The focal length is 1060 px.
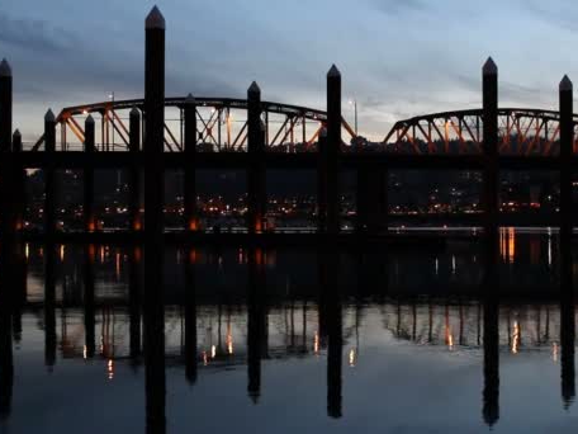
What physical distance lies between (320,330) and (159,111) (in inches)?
645

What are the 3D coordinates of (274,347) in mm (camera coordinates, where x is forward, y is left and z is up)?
(22807, 311, -2782)

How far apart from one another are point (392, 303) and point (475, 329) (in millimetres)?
6915

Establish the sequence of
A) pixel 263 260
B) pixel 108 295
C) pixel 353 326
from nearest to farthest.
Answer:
pixel 353 326 → pixel 108 295 → pixel 263 260

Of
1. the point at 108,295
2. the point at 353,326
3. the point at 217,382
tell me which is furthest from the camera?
the point at 108,295

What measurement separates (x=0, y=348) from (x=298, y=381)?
7728mm

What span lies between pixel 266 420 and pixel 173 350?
287 inches

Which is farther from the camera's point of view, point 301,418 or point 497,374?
point 497,374

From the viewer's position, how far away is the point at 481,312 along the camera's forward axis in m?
29.9

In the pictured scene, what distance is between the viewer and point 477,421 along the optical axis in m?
15.0

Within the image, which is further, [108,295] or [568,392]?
[108,295]

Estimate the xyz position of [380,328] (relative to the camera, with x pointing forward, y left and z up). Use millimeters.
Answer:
(26201, -2268, -2738)

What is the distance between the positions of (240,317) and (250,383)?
10.4 metres

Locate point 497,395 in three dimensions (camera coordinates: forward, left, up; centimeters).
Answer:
(1700, -335, -286)

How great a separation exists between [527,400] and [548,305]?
1630 centimetres

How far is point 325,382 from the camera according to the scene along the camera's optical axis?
60.2 feet

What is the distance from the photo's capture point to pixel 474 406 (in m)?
16.1

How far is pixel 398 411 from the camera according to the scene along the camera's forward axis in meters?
15.8

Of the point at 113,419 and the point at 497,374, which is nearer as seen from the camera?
the point at 113,419

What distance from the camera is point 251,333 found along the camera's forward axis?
2524 cm

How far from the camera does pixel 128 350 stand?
73.7 ft

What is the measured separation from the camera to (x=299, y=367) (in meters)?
20.1

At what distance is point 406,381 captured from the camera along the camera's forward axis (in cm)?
1839
